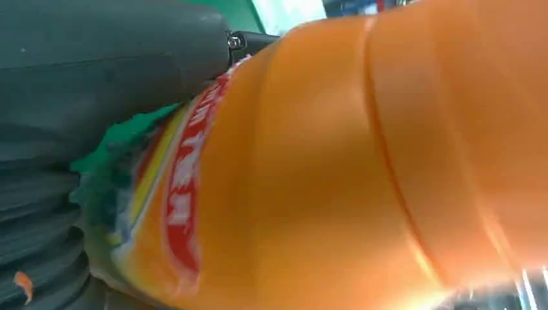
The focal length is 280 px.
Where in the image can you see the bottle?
(337,175)

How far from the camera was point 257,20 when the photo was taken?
0.736 metres
